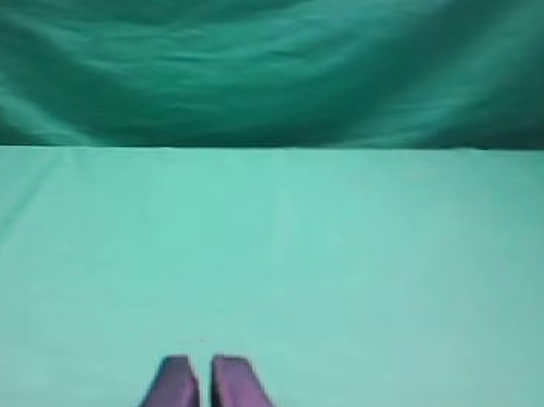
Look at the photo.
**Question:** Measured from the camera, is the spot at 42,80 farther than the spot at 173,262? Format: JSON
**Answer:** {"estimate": true}

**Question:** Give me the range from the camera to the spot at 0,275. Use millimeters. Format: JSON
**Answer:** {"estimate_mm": 568}

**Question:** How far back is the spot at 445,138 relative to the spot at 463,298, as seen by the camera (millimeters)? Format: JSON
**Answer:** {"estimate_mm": 233}

